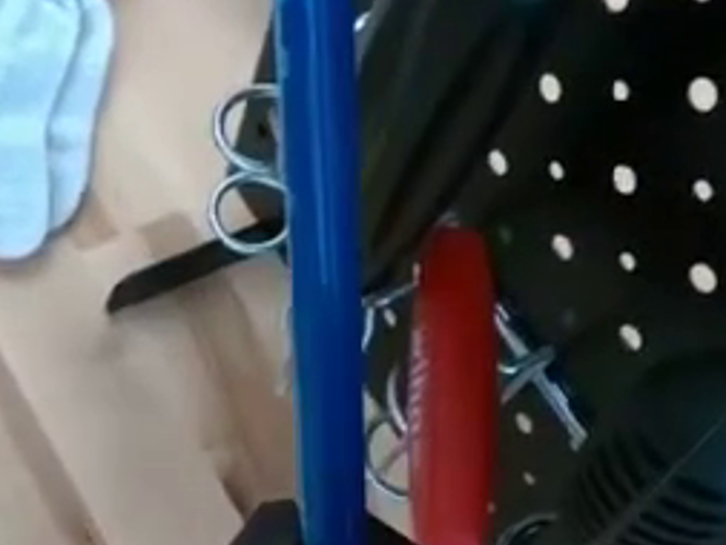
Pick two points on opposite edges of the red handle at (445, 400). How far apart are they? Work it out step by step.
Actual span ≈ 1.7 cm
Edges: (411, 400), (497, 400)
Apparent span = 497 - 411 = 86 px
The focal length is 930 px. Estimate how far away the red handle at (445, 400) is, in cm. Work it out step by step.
Distance from the camera = focal length × actual span / apparent span = 930 × 1.7 / 86 = 18.4 cm
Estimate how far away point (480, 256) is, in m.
0.198
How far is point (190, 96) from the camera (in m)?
0.384
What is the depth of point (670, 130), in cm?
17.8
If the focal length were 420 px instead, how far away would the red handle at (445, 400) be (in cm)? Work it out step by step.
Distance from the camera = focal length × actual span / apparent span = 420 × 1.7 / 86 = 8.3 cm
